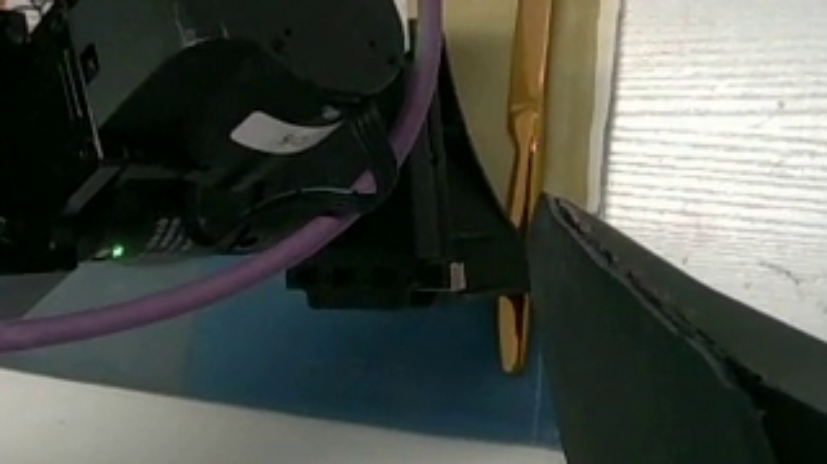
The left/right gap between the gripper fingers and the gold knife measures 108 mm right.
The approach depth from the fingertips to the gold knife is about 230 mm.
